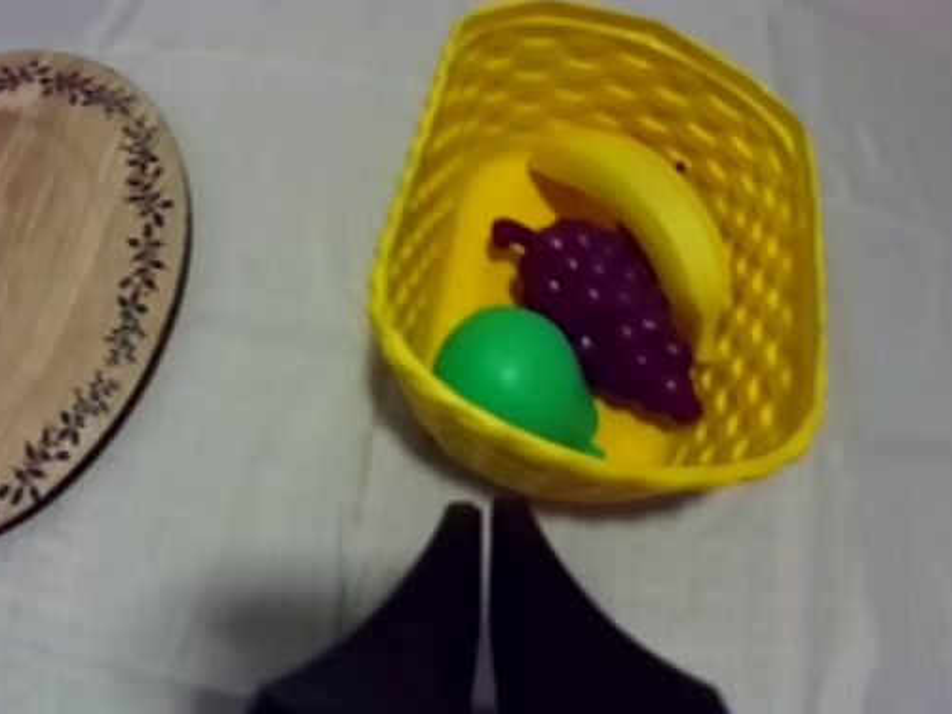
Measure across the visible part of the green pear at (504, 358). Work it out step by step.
Actual span ≈ 6.9 cm
Edges: (452, 332), (596, 404)
Span in pixels = √((596 − 452)² + (404 − 332)²) = 161 px
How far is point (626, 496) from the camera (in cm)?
26.7
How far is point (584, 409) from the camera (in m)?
0.308
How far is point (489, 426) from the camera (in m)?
0.233
